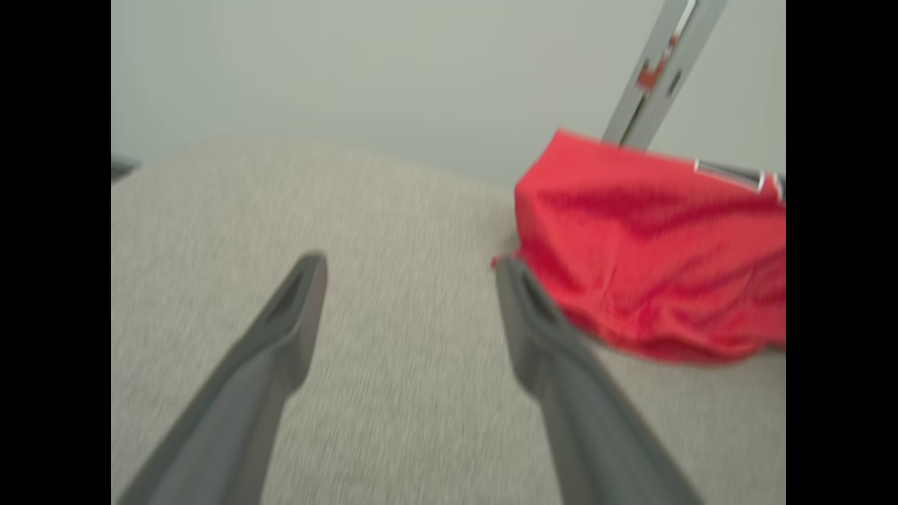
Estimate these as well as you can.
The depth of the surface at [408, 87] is 70.3 centimeters.
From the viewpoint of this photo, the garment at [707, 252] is 30.7 centimeters away.
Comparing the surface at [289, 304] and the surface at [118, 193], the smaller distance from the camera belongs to the surface at [289, 304].
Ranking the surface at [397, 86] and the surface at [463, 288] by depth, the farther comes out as the surface at [397, 86].
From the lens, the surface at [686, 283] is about 30.2 centimeters away.
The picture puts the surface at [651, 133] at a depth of 72.4 centimeters.
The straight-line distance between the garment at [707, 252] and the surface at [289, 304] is 30.4 centimeters.
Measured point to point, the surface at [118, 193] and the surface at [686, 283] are 42.5 centimeters apart.
